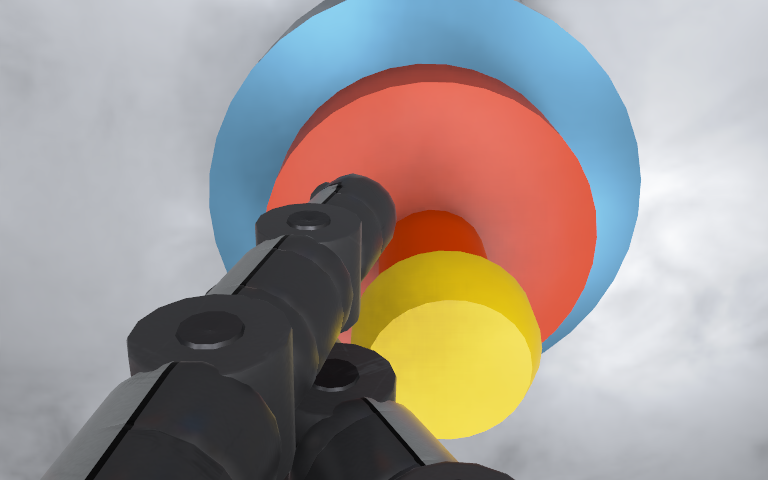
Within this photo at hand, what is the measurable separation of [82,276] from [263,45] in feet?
0.458

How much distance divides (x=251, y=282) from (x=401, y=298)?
8.1 cm

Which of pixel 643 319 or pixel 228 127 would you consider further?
pixel 643 319

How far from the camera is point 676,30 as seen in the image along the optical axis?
287 millimetres

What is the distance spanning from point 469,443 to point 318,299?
11.92 inches

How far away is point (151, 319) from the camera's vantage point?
0.079m

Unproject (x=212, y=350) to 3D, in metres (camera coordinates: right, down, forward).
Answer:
(-0.018, 0.011, 0.074)

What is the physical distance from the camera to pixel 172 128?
0.302m

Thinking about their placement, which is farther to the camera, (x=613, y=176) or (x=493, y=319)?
(x=613, y=176)

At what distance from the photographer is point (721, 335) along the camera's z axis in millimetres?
346

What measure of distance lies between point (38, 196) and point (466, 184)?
20.3cm

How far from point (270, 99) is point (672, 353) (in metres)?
0.234

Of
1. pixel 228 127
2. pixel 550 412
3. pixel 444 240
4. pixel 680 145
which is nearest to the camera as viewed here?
pixel 444 240

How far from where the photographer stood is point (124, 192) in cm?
31.4

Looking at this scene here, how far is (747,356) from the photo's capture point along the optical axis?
35.1cm

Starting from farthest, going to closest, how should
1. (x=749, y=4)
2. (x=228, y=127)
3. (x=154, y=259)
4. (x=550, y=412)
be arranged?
(x=550, y=412)
(x=154, y=259)
(x=749, y=4)
(x=228, y=127)

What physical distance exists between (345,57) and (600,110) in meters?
0.091

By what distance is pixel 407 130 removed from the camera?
0.697 feet

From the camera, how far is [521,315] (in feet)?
0.552

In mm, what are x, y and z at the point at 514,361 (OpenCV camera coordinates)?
(31, 29, 169)

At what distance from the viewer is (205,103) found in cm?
29.8

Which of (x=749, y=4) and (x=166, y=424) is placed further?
(x=749, y=4)

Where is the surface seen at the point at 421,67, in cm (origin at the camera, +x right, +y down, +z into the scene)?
(1.2, -5.7, 23.4)
